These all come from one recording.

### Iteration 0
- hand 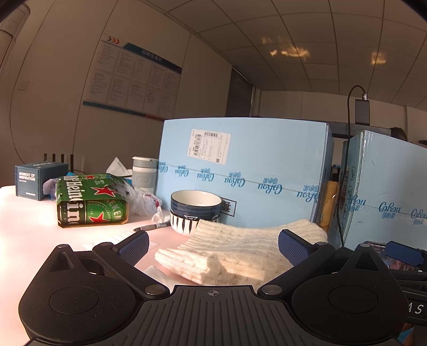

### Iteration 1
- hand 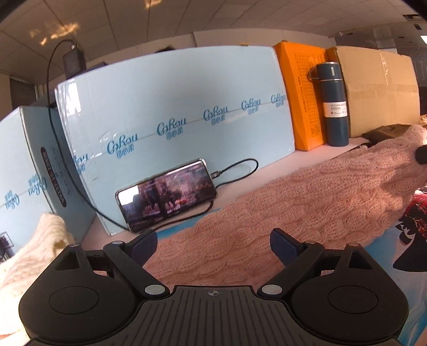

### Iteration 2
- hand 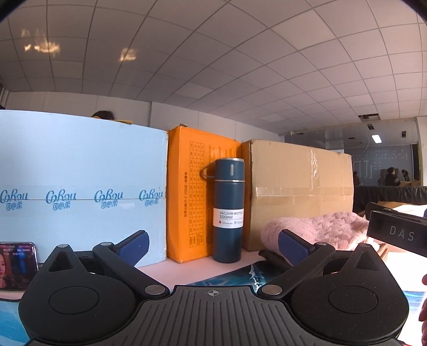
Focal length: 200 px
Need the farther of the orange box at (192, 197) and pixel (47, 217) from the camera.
orange box at (192, 197)

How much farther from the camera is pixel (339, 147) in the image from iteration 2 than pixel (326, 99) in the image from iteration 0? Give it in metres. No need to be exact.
2.10

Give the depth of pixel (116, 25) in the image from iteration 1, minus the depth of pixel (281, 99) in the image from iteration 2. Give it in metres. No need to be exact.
-1.55

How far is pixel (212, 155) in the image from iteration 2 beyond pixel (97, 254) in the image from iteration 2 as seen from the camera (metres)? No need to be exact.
0.37

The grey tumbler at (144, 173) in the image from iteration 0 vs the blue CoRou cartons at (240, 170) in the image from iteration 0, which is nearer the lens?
blue CoRou cartons

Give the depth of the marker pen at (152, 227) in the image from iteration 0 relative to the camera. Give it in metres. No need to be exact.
0.41

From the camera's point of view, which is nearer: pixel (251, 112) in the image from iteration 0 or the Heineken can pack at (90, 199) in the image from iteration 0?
Heineken can pack at (90, 199) in the image from iteration 0

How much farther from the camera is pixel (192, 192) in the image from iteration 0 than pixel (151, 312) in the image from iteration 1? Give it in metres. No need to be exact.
0.43

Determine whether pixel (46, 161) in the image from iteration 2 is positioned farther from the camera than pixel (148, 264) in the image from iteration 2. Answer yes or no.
no

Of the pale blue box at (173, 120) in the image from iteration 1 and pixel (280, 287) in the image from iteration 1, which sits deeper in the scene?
pale blue box at (173, 120) in the image from iteration 1

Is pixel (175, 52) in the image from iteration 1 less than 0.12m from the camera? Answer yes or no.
no

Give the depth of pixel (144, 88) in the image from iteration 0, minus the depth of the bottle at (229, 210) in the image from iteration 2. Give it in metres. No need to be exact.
1.51

